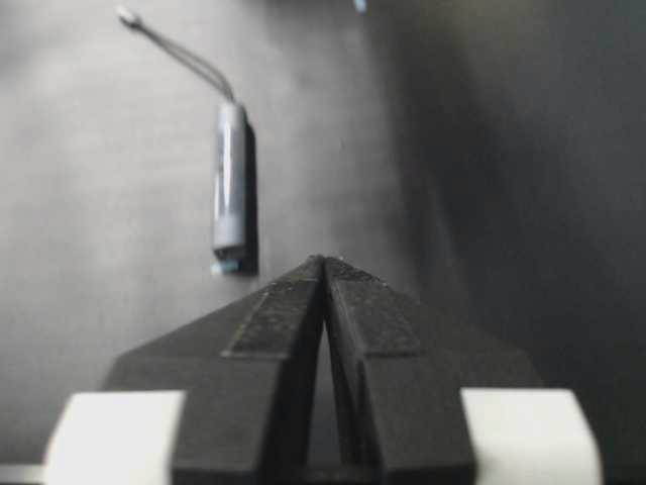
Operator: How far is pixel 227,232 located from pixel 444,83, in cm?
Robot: Roughly 20.3 centimeters
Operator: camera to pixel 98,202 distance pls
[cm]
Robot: Roughly 45.0 centimeters
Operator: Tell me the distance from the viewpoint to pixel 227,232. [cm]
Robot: Roughly 40.6 centimeters
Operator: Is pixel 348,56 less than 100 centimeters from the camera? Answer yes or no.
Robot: Yes
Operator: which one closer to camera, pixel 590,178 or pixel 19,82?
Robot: Pixel 590,178
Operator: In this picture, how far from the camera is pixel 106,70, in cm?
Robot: Roughly 52.1 centimeters
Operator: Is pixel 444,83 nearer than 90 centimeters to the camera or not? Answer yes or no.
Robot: Yes
